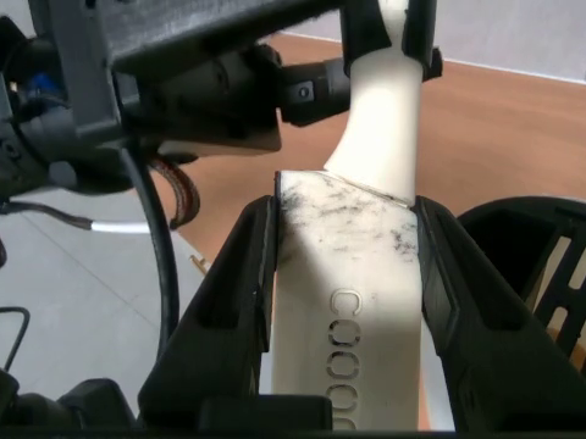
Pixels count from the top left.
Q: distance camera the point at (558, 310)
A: 22.3 cm
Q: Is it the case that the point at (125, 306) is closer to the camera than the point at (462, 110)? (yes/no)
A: No
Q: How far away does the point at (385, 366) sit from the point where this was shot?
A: 11.1 cm
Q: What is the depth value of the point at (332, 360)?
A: 11.2 cm
